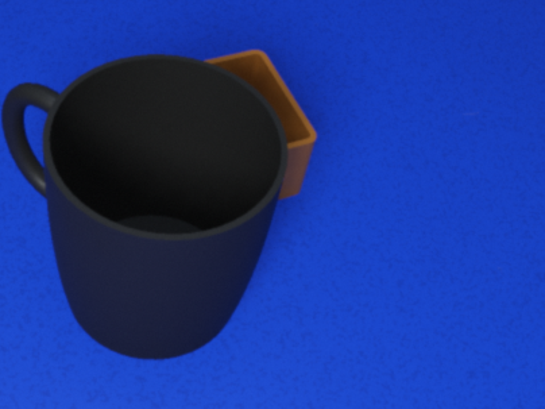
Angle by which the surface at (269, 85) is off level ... 90°
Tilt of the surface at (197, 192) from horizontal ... 84°
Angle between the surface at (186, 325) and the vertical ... 5°
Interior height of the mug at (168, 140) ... 10.4 cm
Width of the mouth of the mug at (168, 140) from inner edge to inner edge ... 9.1 cm
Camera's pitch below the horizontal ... 52°
